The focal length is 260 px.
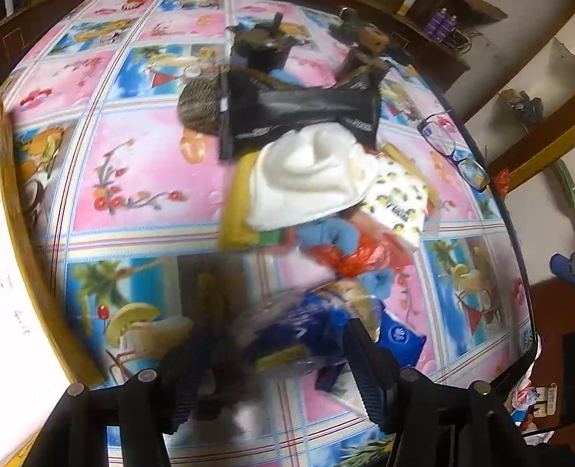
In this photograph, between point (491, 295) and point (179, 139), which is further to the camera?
point (491, 295)

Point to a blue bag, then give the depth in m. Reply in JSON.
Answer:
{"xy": [293, 330], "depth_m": 0.136}

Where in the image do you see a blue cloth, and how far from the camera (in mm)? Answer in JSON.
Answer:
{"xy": [333, 234], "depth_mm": 165}

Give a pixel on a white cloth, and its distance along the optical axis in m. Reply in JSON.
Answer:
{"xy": [310, 172], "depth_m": 0.153}

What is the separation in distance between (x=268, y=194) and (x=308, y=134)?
0.167ft

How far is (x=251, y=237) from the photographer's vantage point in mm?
161

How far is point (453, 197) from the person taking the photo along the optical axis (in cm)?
28.9

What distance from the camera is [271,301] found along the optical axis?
15.8 cm

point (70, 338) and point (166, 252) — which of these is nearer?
point (70, 338)

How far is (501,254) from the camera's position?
10.99 inches

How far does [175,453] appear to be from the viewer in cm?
10.7

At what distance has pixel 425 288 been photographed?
215 mm

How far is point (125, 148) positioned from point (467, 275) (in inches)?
14.26

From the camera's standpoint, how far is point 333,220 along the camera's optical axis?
168 mm

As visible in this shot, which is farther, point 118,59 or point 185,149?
point 118,59

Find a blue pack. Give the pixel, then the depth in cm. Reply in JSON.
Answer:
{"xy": [401, 338], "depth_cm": 14.8}

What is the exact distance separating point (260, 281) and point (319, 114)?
12.5cm

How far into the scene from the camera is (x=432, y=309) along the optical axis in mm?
208

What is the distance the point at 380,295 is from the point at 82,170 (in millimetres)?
257

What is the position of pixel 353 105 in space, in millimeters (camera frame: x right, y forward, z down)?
(51, 178, -98)

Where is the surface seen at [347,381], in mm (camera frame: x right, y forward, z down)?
(43, 159, 103)
